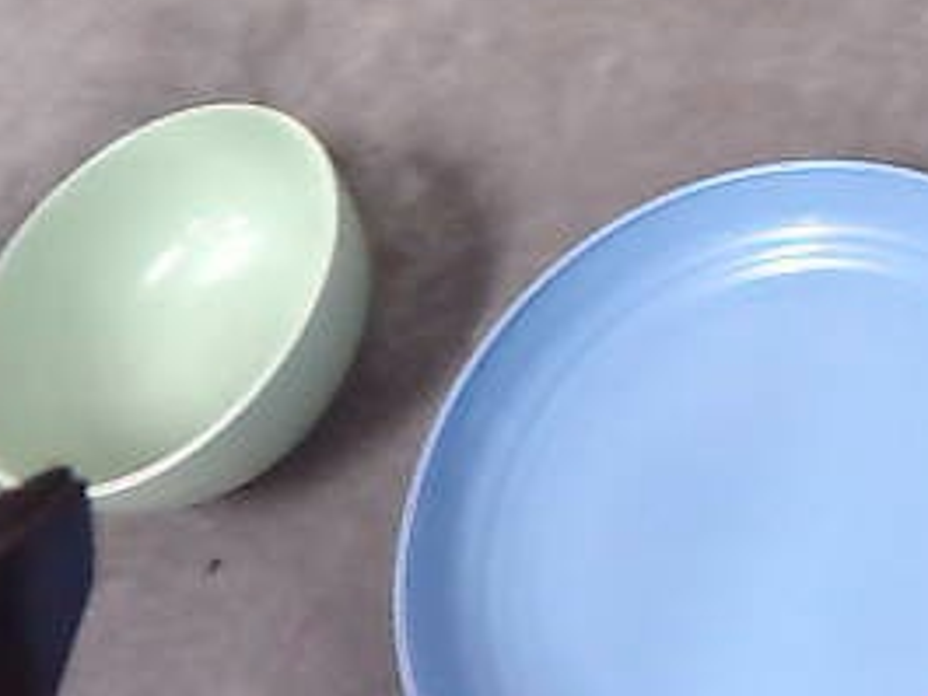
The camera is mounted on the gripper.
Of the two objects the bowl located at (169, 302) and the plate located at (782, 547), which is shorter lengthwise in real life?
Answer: The bowl.
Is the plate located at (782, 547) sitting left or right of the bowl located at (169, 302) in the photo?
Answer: Right.
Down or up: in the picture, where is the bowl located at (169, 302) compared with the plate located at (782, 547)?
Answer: Up.
